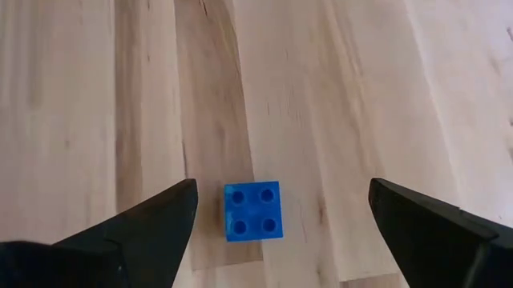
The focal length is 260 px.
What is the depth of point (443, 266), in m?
0.069
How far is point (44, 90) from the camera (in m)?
0.177
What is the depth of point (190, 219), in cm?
9.7
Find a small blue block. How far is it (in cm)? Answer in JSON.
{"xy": [252, 210], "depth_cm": 14.3}
